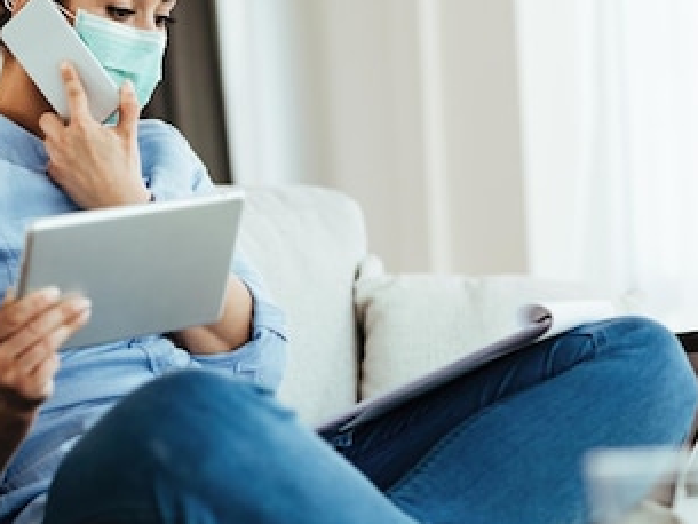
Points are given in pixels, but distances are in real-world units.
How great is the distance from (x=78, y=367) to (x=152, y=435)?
1.63ft

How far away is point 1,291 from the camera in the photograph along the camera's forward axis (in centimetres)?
170

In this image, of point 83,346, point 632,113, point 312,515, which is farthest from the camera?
point 632,113

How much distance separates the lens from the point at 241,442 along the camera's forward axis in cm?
124

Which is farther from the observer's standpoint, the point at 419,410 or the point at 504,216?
the point at 504,216

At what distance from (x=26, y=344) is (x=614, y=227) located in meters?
2.47

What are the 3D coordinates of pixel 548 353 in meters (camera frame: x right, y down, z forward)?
(0.20, 0.09, 1.69)

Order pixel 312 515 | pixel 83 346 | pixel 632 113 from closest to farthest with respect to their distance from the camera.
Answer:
pixel 312 515, pixel 83 346, pixel 632 113

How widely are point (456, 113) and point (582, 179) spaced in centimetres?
37

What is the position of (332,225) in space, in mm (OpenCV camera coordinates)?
(-24, -54, 2450)

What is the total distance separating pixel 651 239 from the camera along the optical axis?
3686mm

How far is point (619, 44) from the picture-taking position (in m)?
3.71

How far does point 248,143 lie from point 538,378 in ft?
9.24

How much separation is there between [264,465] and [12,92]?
0.81 meters

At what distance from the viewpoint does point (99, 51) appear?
1.92 m

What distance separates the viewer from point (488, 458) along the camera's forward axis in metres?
1.61

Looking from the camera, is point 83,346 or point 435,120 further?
point 435,120

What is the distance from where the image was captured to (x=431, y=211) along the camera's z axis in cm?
402

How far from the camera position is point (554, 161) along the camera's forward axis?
3893 millimetres

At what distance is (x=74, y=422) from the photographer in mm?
1671

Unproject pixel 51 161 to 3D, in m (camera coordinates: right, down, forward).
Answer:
(-0.33, -0.11, 1.80)

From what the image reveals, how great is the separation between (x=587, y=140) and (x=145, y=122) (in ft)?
6.29

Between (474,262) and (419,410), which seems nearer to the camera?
(419,410)
